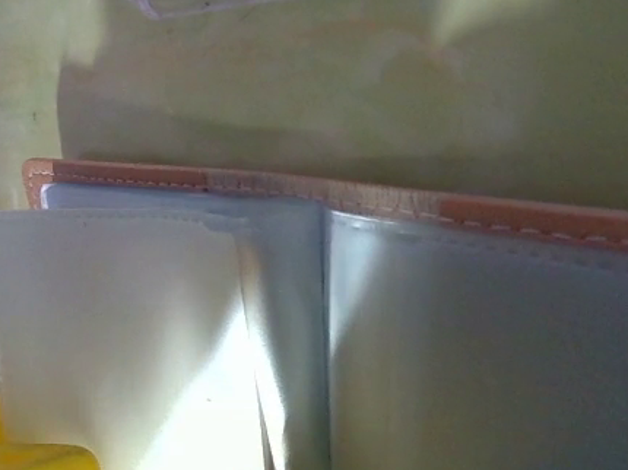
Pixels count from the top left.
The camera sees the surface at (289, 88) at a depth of 0.084 m.
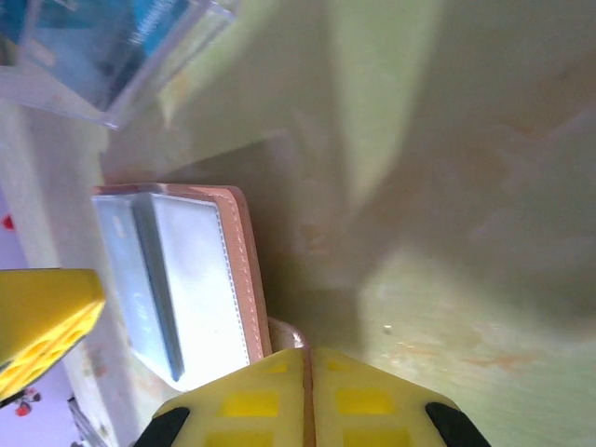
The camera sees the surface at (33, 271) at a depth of 0.137 m.
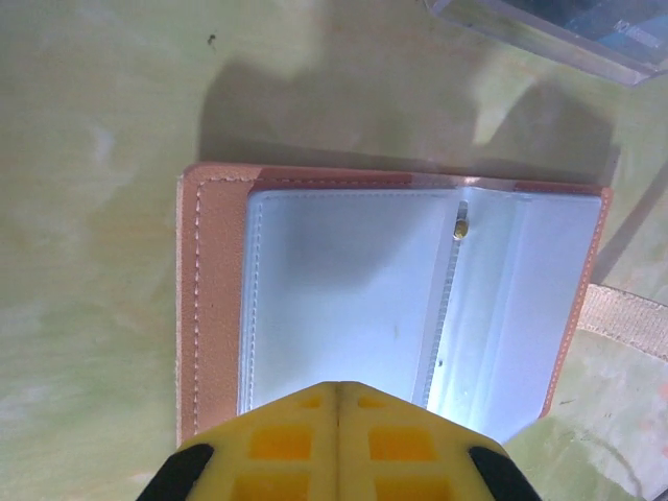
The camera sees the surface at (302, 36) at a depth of 0.087 m.
